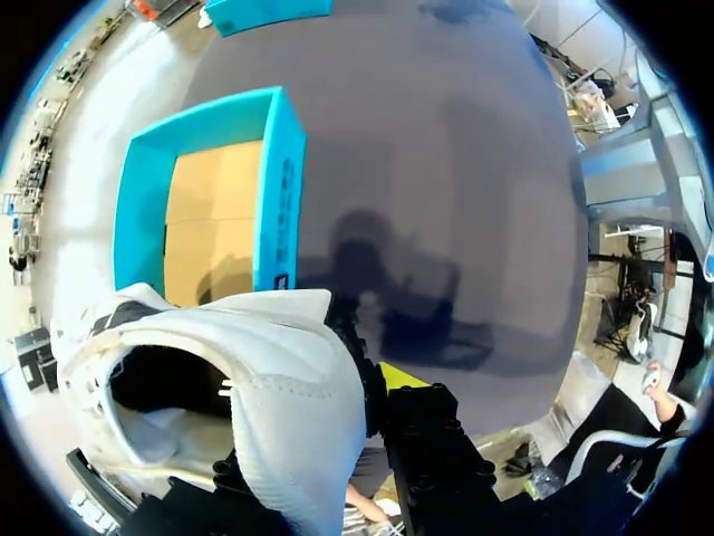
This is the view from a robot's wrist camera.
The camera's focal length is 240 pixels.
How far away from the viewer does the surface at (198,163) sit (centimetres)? 34.2 centimetres
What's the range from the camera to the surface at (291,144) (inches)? 11.1 inches
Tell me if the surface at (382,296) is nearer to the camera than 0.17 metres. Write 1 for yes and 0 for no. 0
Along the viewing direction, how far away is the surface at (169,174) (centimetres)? 33.3 centimetres
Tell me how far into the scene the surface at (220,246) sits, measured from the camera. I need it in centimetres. 35.8 centimetres
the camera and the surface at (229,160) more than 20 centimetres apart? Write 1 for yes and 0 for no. 1
